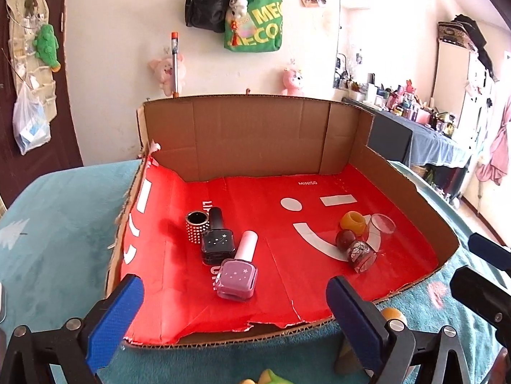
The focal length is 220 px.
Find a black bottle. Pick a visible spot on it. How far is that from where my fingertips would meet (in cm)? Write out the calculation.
Where the fingertips would meet: pixel (233, 271), depth ≈ 13.1 cm
Black bottle: pixel (218, 241), depth ≈ 22.6 cm
Forward = object depth - fingertip depth = 22.6 - 13.1 = 9.5 cm
Right of the fingertips ≈ -1.6 cm
Down from the fingertips ≈ -0.6 cm
Straight-line distance = sqrt(forward^2 + right^2 + down^2) = sqrt(9.5^2 + (-1.6)^2 + (-0.6)^2) = 9.7 cm
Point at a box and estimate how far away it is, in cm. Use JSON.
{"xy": [257, 138], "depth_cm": 32.5}
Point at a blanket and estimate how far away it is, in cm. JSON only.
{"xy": [55, 218], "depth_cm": 27.8}
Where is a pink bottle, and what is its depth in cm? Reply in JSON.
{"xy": [237, 277], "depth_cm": 19.2}
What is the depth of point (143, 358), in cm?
14.6
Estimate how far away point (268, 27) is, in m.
0.852
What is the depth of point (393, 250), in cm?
24.0
